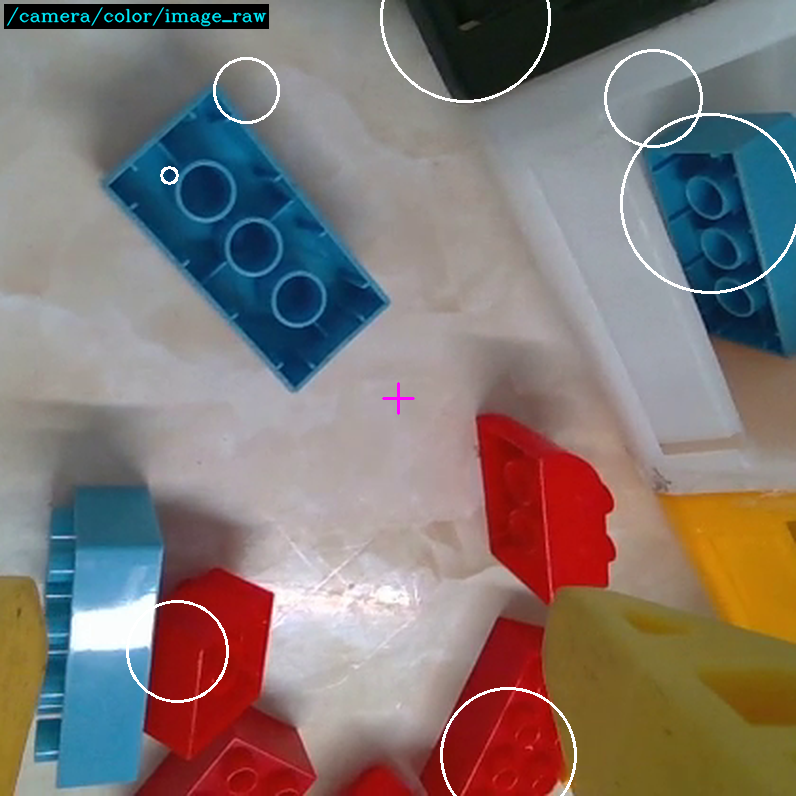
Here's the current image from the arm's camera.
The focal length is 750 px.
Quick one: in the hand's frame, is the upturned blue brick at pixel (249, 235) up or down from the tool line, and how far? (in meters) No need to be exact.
Moving 0.02 m up aligns it.
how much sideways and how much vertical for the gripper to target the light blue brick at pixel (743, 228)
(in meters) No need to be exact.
0.12 m to the right and 0.01 m up, roughly.
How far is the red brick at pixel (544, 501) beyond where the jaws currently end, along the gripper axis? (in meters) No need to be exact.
Roughly 0.09 m.
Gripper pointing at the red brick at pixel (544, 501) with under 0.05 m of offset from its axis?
No.
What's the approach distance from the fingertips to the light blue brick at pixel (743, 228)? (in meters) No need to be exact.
0.12 m.
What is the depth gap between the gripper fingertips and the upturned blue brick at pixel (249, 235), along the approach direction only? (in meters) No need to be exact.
0.09 m ahead.
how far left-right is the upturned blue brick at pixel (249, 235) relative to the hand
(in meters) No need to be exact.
That's 0.01 m to the left.
